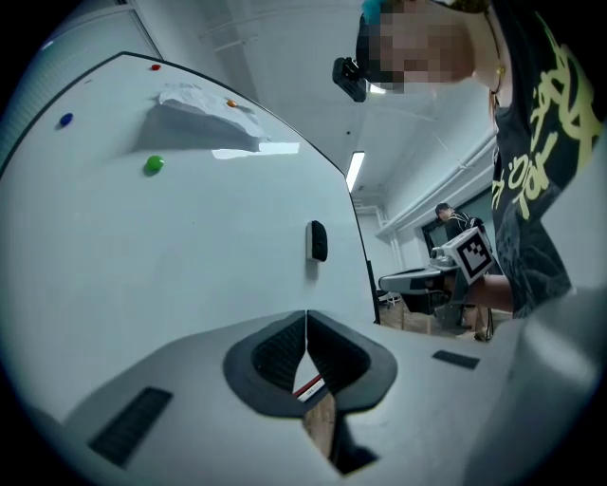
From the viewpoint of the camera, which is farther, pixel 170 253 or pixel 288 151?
pixel 288 151

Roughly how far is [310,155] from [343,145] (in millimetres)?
2675

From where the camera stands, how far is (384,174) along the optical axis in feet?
10.428

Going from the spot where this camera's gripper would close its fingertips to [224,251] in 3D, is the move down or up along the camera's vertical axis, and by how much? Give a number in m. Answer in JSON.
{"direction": "up", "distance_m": 0.039}

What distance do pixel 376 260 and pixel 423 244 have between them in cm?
130.7

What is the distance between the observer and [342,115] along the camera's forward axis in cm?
189.9

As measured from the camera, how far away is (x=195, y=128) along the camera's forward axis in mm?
218

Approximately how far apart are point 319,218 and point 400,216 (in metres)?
3.548

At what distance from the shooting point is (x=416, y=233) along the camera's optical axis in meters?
3.030

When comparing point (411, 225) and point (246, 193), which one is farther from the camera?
point (411, 225)

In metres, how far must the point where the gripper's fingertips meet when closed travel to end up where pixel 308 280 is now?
0.262

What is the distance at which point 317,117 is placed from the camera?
1.957 metres

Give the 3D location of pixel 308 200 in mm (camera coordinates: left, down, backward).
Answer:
(-16, -139, -458)

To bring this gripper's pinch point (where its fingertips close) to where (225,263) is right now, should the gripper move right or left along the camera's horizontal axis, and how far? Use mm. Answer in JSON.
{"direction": "left", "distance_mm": 143}

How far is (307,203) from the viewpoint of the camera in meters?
0.449

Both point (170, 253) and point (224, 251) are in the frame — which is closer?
point (170, 253)

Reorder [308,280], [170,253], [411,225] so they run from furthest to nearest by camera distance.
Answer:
[411,225] → [308,280] → [170,253]

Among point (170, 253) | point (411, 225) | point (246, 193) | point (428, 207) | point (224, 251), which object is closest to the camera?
point (170, 253)

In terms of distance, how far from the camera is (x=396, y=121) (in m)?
1.805

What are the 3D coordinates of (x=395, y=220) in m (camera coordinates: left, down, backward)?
(-2.323, -0.569, -3.277)

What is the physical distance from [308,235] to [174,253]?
298 mm

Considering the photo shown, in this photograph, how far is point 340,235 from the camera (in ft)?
1.849

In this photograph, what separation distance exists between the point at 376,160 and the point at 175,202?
144.72 inches

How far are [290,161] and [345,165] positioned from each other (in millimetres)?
3237

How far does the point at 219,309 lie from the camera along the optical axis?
20.0cm

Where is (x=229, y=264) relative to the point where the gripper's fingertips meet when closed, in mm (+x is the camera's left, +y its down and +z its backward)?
(137, -16, -124)

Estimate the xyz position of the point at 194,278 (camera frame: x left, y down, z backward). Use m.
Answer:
(0.167, 0.055, -0.185)
